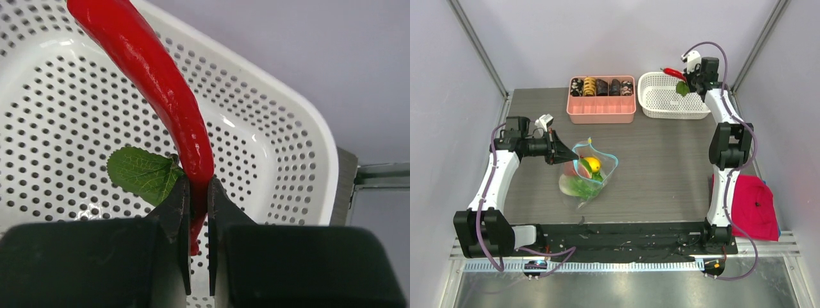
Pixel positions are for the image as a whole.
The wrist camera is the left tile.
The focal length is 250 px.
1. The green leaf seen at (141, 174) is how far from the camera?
Its depth is about 148 mm.
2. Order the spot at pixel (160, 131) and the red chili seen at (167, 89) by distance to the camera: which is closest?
The red chili seen at (167, 89), by the look of it.
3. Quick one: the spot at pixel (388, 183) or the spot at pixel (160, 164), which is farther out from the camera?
Looks like the spot at pixel (388, 183).
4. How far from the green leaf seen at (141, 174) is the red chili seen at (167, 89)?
54 mm
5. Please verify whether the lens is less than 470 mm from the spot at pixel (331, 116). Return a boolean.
True
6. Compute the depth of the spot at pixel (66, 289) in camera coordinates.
It's roughly 29 mm from the lens.
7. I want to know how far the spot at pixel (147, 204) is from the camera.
271 mm from the camera.
